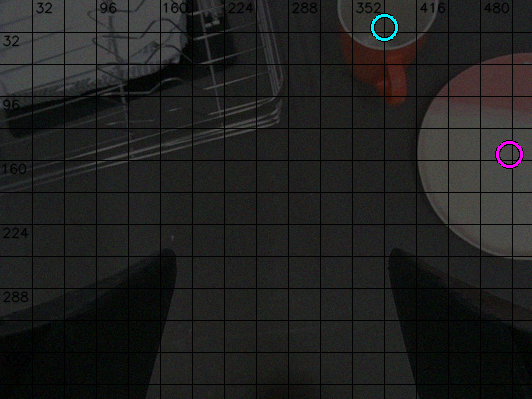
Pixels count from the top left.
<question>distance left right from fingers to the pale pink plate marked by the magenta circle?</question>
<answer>22.9 cm to the right</answer>
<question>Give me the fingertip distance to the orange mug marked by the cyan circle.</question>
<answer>around 32.2 cm</answer>
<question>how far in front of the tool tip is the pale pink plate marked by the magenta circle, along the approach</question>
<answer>around 19.4 cm</answer>
